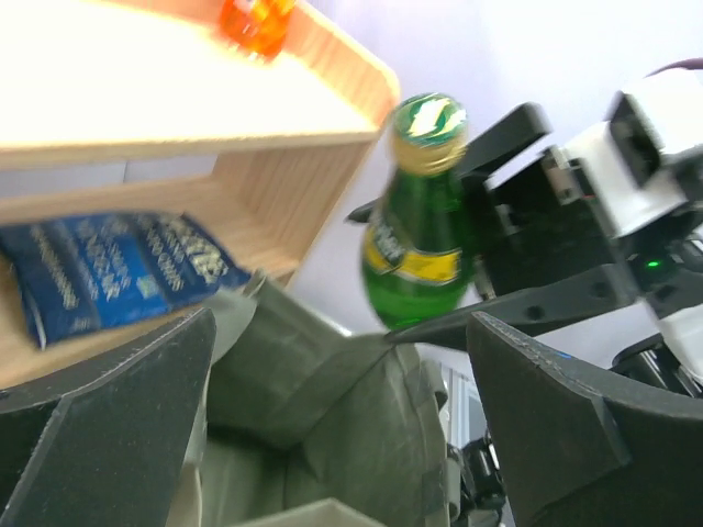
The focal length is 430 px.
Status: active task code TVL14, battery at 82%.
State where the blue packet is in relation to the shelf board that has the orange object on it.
under the shelf board
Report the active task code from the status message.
TVL14
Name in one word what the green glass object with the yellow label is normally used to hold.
drink
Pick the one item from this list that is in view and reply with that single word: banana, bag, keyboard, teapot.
bag
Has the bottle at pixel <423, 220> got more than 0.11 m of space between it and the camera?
Yes.
